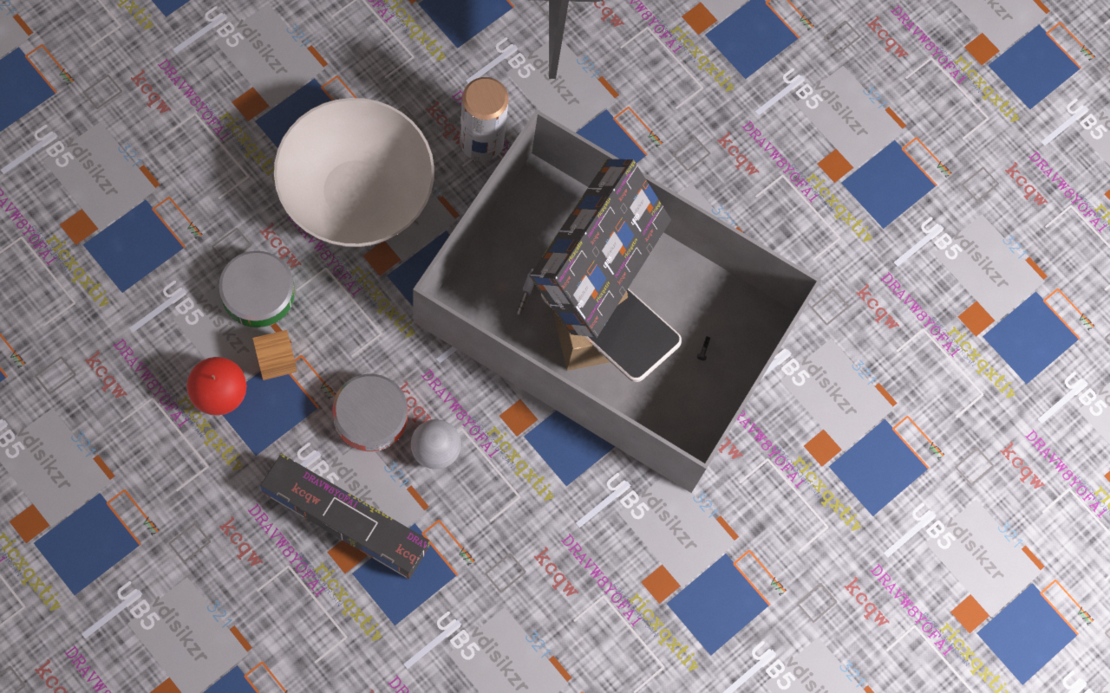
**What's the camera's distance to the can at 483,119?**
~2.24 m

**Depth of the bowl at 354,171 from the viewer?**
~2.34 m

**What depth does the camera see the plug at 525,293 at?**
~2.30 m

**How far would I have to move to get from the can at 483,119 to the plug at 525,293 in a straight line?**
~0.21 m

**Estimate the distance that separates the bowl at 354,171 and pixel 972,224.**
~0.75 m

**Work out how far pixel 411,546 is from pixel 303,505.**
~0.13 m

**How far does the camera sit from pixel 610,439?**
~2.26 m

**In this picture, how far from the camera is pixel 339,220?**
~2.32 m

